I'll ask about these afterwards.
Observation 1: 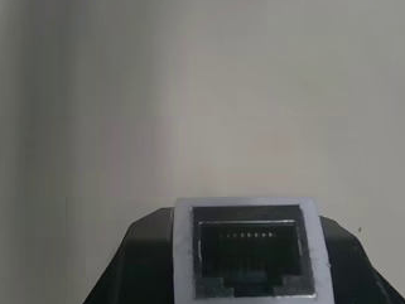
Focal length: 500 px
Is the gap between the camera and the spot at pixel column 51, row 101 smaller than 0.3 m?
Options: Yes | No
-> Yes
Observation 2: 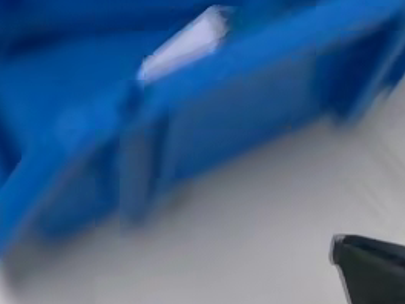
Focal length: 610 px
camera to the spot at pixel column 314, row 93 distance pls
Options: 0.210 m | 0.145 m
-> 0.210 m
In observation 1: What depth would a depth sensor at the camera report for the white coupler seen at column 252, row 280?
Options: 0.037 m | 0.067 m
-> 0.067 m
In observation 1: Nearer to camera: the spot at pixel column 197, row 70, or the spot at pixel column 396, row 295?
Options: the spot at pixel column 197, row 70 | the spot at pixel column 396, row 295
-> the spot at pixel column 396, row 295
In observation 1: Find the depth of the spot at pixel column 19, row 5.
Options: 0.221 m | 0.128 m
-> 0.128 m
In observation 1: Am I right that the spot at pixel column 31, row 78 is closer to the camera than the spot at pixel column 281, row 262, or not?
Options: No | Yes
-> No
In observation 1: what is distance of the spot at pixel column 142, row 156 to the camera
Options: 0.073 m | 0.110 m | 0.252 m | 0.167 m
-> 0.110 m
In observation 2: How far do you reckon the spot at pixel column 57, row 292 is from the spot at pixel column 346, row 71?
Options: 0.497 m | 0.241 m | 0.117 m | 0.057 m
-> 0.117 m
